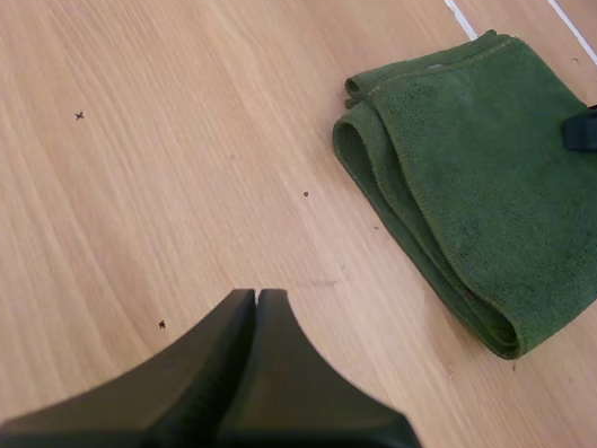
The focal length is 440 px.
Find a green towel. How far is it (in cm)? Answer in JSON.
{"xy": [519, 227], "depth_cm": 28.2}
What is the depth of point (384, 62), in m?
0.344
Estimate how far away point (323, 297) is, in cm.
24.3
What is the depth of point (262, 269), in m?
0.237
